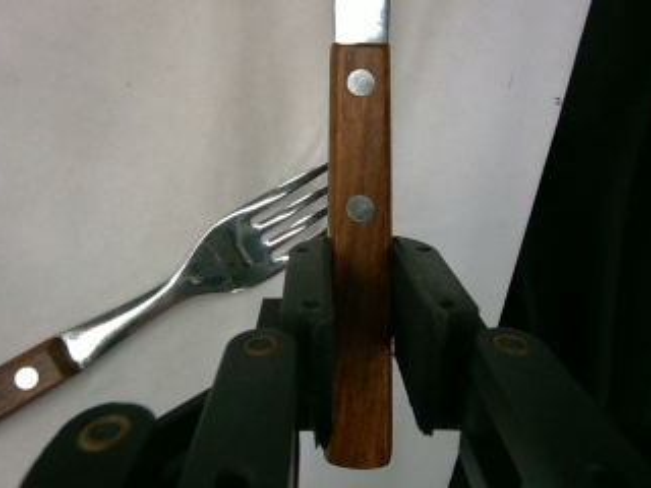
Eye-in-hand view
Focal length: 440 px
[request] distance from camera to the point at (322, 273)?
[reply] 83 mm.
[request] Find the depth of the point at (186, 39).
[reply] 142 mm.
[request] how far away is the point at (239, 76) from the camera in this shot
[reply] 144 mm.
